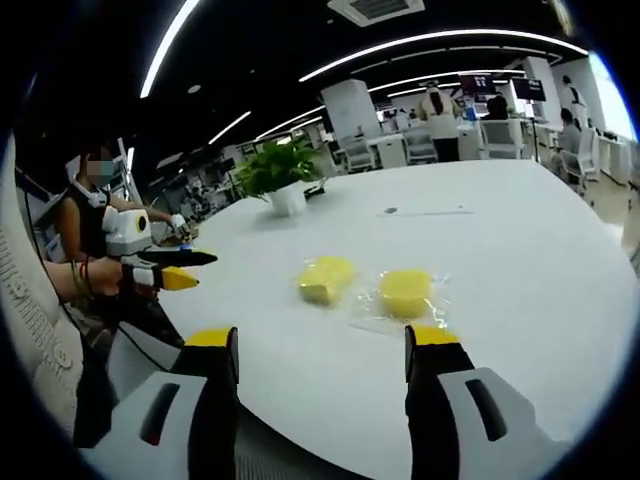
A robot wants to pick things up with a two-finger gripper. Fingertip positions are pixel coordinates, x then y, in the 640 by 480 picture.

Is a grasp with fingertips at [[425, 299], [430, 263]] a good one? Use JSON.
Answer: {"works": false, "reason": "finger_hits_object"}

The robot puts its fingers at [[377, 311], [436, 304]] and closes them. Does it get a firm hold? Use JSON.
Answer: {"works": true}

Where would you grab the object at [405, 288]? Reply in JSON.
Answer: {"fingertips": [[381, 312], [433, 289]]}

